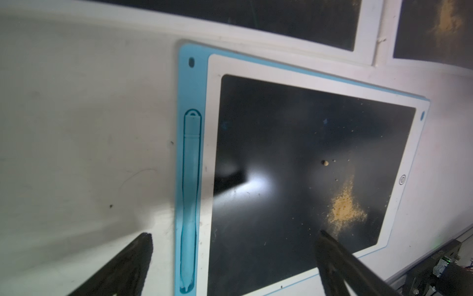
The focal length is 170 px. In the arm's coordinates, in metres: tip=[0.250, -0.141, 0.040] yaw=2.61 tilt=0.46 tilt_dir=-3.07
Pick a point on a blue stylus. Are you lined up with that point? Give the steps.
Blue stylus: at (193, 119)
Going straight down, the gripper lands at: (218, 210)
Error right in the image: about -0.016 m
Error up in the image: about 0.063 m
Image right, in the arm's axes = (cos(yaw), sin(yaw)) = (cos(2.61), sin(2.61)) = (-0.862, 0.507)
Image up, in the arm's axes = (-sin(yaw), cos(yaw)) = (-0.507, -0.862)
Move = error right * image right + error up * image up = -0.016 * (-0.862, 0.507) + 0.063 * (-0.507, -0.862) = (-0.018, -0.062) m
Goal = tip + move = (0.250, -0.141) + (-0.018, -0.062) = (0.232, -0.203) m
Length of the move = sqrt((-0.018)^2 + (-0.062)^2) = 0.065 m
Lined up (within 0.02 m)? 0.065 >= 0.02, so no
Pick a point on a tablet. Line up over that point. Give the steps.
Tablet: at (296, 143)
Going straight down, the gripper lands at: (218, 210)
Error right in the image: about 0.067 m
Error up in the image: about 0.043 m
Image right, in the arm's axes = (cos(yaw), sin(yaw)) = (cos(2.61), sin(2.61)) = (-0.862, 0.507)
Image up, in the arm's axes = (-sin(yaw), cos(yaw)) = (-0.507, -0.862)
Move = error right * image right + error up * image up = 0.067 * (-0.862, 0.507) + 0.043 * (-0.507, -0.862) = (-0.080, -0.003) m
Goal = tip + move = (0.250, -0.141) + (-0.080, -0.003) = (0.170, -0.144) m
Length of the move = sqrt((-0.080)^2 + (-0.003)^2) = 0.080 m
Already lined up (within 0.02 m)? 0.080 >= 0.02, so no
